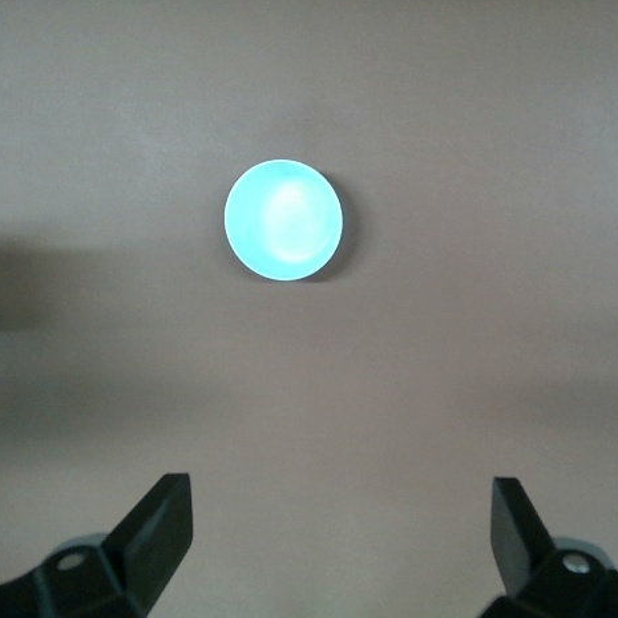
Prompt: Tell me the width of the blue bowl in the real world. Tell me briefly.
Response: Measured across, the blue bowl comes to 12.2 cm.

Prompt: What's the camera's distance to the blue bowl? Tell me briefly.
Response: Relative to the camera, the blue bowl sits at a depth of 54.8 cm.

